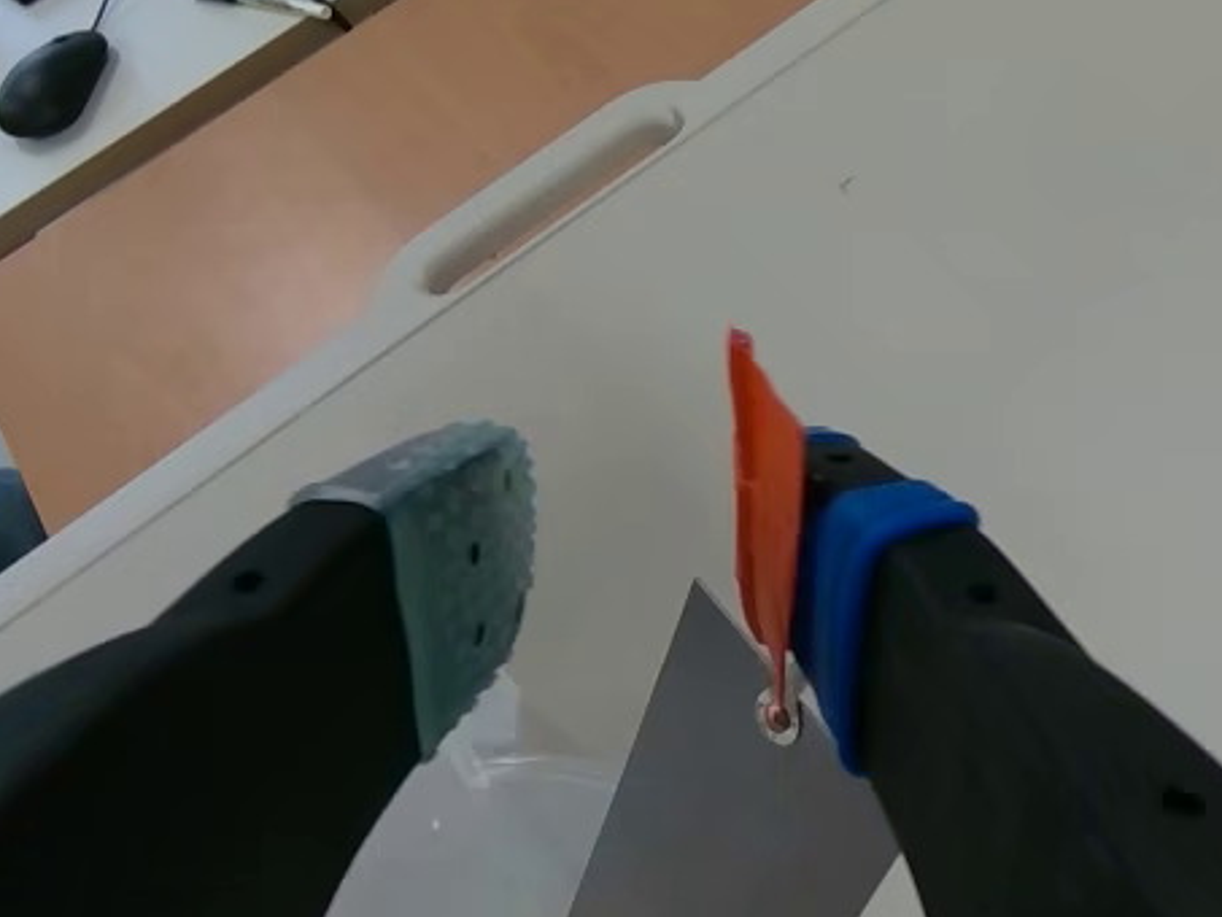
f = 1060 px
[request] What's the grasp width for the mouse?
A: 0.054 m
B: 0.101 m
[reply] A
